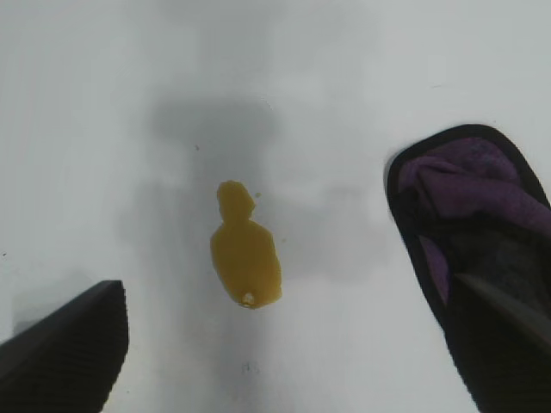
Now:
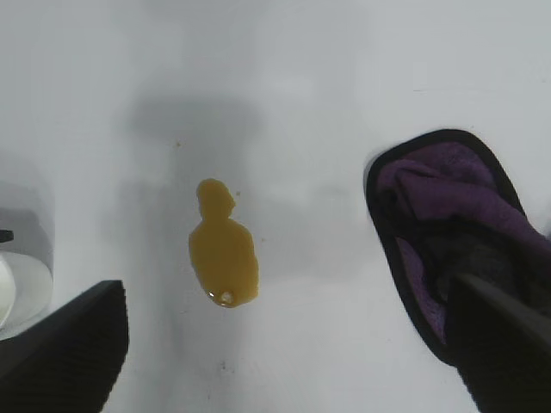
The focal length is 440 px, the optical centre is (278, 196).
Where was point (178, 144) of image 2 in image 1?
[196, 147]
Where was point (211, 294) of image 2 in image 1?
[233, 296]
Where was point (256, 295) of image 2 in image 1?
[279, 296]
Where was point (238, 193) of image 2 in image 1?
[257, 194]
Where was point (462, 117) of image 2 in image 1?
[484, 111]
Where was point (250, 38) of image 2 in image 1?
[265, 39]
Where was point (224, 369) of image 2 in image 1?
[248, 370]
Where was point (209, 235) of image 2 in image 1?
[230, 237]
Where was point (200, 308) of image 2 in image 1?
[222, 310]
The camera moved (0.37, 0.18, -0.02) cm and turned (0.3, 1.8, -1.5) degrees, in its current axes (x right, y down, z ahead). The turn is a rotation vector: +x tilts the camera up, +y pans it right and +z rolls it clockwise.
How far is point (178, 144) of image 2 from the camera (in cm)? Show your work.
Same point in image 1: (196, 147)
Lens distortion: small
With the camera's turn undone = (196, 147) rotated by (-0.3, -1.8, 1.5) degrees = (183, 147)
Shift in x = 183 - 178 = 5 px, too small to triangulate
Estimated depth ≈ 31.5 cm
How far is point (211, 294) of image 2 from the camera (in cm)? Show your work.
Same point in image 1: (233, 296)
Lens distortion: small
With the camera's turn undone = (233, 296) rotated by (-0.3, -1.8, 1.5) degrees = (216, 297)
Shift in x = 216 - 211 = 5 px, too small to triangulate
Estimated depth ≈ 29.0 cm
